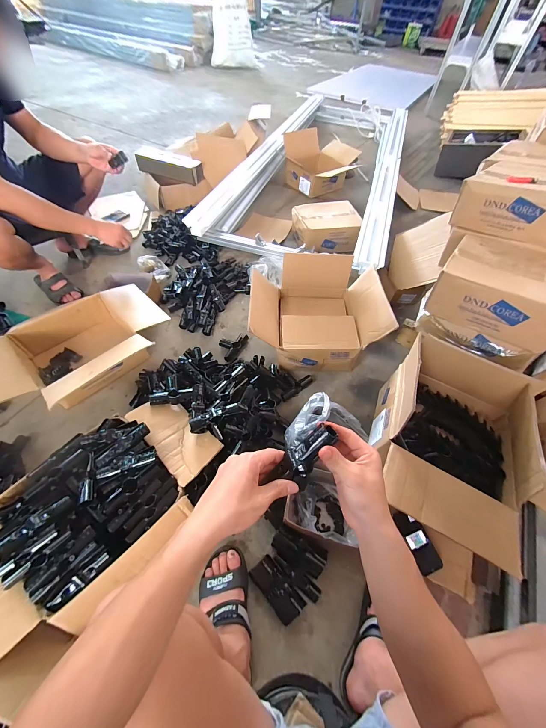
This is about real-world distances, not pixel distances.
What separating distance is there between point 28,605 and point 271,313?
2.990 feet

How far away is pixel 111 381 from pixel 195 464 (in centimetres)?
47.9

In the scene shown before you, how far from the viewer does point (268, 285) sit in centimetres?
103.8

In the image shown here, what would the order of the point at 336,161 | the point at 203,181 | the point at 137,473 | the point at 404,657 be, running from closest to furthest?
the point at 404,657
the point at 137,473
the point at 203,181
the point at 336,161

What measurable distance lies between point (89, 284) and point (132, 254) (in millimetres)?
268

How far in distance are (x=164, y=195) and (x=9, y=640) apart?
190.3cm

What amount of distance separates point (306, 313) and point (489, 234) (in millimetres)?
660

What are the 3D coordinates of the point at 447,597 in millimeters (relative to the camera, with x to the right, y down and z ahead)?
(425, 569, 663)

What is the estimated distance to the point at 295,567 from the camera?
26.16 inches

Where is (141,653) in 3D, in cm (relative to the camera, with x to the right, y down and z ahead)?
(-11.6, 25.5, 24.0)

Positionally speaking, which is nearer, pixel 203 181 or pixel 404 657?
pixel 404 657

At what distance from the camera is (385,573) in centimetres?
33.4

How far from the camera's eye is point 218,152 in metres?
1.709

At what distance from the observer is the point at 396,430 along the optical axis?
0.647 meters

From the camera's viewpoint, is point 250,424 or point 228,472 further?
point 250,424

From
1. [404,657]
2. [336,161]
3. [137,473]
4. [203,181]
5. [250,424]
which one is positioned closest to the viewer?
[404,657]

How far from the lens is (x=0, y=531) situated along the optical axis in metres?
0.552

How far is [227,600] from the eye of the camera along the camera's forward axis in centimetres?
59.3

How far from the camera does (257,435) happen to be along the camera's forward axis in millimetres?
743

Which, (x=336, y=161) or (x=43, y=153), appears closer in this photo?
(x=43, y=153)

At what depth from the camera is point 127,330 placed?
3.562 ft

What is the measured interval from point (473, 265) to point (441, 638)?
0.827m

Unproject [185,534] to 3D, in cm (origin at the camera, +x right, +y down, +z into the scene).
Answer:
(-9.2, 17.8, 28.5)
